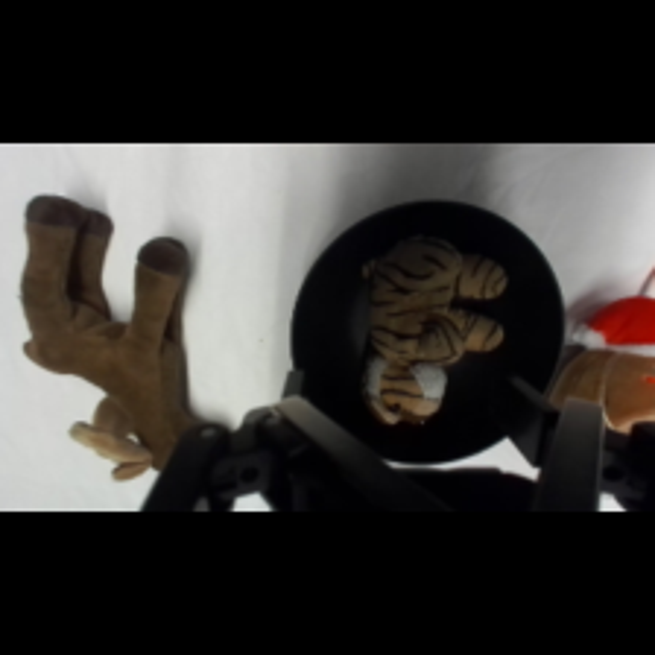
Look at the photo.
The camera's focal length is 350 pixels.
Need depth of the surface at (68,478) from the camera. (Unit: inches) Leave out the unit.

13

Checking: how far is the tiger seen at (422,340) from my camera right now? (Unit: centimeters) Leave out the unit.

22

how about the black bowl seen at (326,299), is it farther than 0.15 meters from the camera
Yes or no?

Yes.

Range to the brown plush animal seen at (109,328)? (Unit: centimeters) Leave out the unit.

25

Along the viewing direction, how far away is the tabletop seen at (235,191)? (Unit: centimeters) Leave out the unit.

26

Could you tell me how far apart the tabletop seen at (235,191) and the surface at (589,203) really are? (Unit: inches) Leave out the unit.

10

